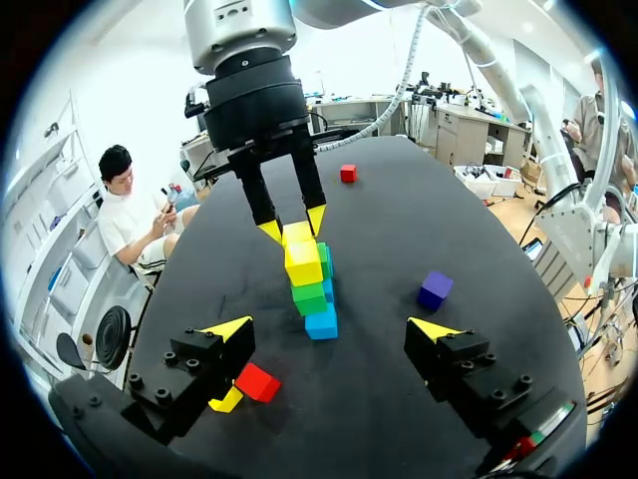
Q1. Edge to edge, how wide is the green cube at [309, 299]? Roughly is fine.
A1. About 1 inch.

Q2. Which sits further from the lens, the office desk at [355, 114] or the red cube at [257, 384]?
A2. The office desk.

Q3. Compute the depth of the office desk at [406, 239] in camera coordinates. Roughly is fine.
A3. About 12 inches.

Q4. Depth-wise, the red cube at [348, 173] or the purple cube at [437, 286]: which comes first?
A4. The purple cube.

